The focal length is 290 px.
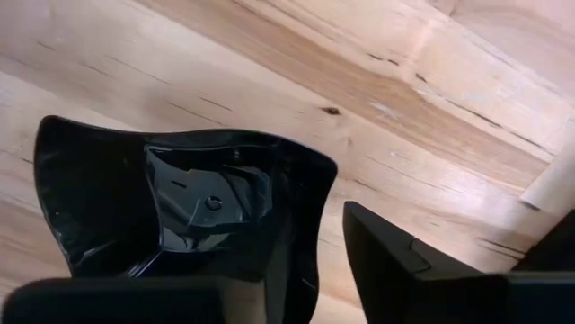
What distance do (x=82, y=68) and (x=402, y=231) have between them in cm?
11.9

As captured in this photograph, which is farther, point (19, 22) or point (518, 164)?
point (518, 164)

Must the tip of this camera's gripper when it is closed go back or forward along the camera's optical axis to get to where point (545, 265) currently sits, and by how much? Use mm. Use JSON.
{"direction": "forward", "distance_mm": 24}

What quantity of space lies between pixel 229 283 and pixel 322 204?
0.291ft

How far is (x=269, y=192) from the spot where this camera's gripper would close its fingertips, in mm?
21

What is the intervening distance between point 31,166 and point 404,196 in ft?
0.515

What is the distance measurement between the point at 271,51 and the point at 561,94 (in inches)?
4.43

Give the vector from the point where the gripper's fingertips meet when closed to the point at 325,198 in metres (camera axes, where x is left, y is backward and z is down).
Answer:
(-0.003, -0.014, -0.003)

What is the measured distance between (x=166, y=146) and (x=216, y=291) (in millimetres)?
85

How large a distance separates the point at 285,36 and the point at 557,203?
14.2cm

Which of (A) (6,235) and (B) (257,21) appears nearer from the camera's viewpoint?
(B) (257,21)

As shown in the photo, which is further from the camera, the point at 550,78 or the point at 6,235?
the point at 6,235

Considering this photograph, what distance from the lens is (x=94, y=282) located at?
0.035m

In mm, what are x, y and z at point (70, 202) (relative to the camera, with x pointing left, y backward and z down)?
(86, -111, 16)

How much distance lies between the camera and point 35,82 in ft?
0.341

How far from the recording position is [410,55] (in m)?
0.104

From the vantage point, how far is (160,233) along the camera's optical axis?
117mm

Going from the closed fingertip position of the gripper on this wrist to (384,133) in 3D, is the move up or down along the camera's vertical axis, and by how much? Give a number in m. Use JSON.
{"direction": "up", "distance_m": 0.030}

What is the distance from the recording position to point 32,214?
0.414 feet

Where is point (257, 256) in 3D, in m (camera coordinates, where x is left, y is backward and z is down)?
(0.008, -0.064, 0.021)

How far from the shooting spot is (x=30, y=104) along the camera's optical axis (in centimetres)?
10.7

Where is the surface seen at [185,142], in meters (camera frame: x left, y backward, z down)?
(0.040, -0.109, -0.007)

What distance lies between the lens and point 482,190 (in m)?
0.128

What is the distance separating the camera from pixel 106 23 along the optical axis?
0.097m

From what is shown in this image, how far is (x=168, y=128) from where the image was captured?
112 millimetres
